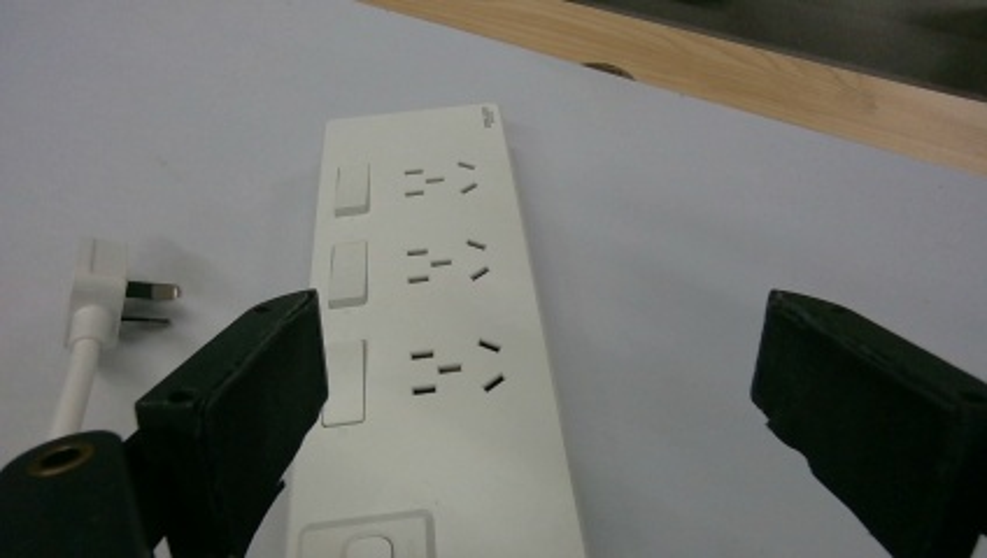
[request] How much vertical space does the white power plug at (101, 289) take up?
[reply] 4.2 centimetres
